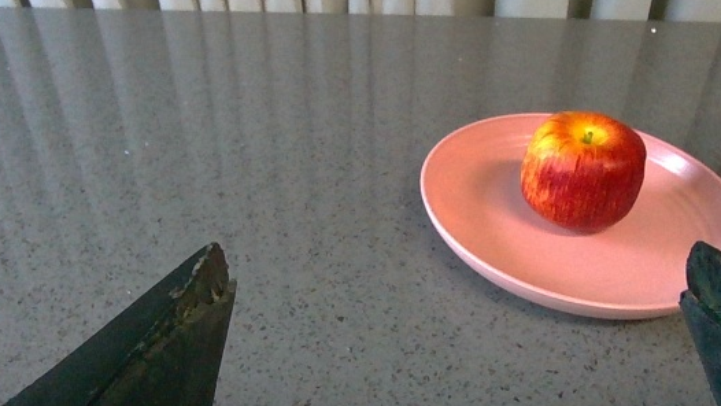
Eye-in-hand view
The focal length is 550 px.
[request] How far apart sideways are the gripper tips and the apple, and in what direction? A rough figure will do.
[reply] right: 4 inches
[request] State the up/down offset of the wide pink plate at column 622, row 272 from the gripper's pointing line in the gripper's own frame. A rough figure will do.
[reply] down: 6 inches
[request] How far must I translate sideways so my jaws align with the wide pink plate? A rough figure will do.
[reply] right: 5 inches
